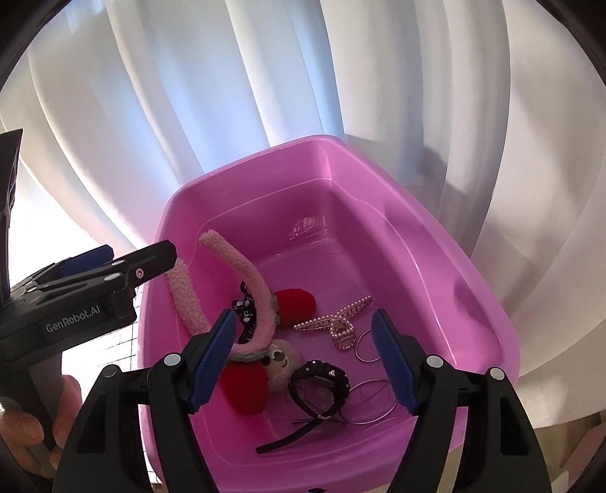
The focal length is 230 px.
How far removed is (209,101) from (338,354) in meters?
0.41

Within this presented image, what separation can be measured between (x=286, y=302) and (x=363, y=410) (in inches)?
7.34

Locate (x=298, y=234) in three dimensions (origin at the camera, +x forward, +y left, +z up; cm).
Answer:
(41.4, 1.1, 4.3)

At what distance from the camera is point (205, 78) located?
0.24m

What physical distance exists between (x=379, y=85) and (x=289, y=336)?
0.37 meters

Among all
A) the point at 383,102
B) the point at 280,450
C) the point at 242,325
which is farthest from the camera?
the point at 242,325

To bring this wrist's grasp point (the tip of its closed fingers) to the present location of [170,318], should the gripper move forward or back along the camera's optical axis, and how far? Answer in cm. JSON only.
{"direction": "forward", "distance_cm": 6.6}

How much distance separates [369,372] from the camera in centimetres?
27.5

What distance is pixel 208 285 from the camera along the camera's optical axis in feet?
0.99

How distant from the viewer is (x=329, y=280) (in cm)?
37.8

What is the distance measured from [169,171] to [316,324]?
1.112ft

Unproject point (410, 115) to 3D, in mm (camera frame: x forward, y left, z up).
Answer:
(274, -158, 214)

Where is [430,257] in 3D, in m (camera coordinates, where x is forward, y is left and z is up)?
(0.169, -0.101, 0.002)

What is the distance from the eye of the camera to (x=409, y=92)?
24.5 centimetres

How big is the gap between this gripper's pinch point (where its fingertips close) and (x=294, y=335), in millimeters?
215

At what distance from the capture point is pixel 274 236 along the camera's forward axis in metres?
0.40

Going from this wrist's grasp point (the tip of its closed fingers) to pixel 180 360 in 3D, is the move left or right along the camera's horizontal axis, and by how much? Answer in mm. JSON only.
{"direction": "left", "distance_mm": 47}

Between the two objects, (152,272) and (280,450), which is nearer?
(152,272)

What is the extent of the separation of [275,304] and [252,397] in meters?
0.14

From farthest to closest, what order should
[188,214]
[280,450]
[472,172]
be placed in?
[188,214]
[280,450]
[472,172]

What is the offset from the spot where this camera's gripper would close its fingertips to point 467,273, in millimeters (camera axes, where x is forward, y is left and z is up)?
(6, -113, 26)

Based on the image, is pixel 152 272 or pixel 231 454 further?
pixel 231 454

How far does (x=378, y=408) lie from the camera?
0.793 ft

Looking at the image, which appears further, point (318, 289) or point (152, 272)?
point (318, 289)

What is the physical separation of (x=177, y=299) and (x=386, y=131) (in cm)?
34.5

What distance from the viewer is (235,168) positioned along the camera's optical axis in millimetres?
305

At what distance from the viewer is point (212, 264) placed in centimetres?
33.4
